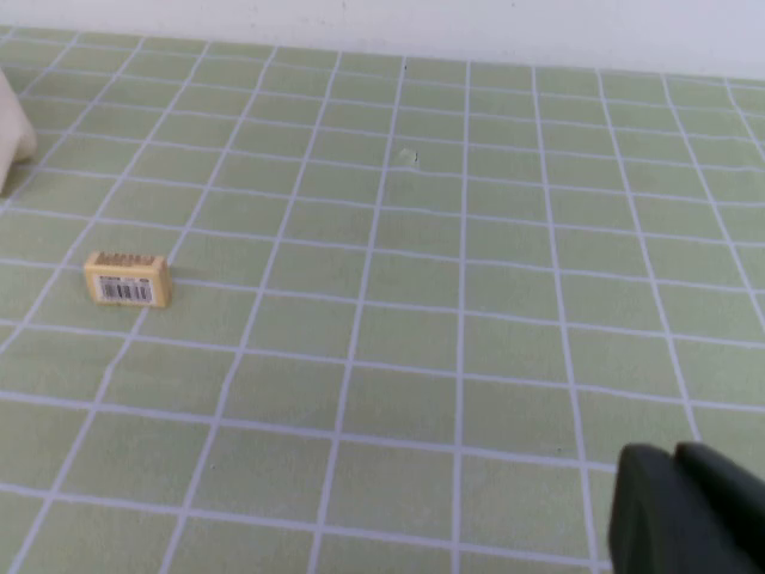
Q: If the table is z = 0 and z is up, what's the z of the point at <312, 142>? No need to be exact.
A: 0.00 m
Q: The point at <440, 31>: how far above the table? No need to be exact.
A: 0.02 m
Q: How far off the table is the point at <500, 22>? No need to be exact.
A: 0.03 m
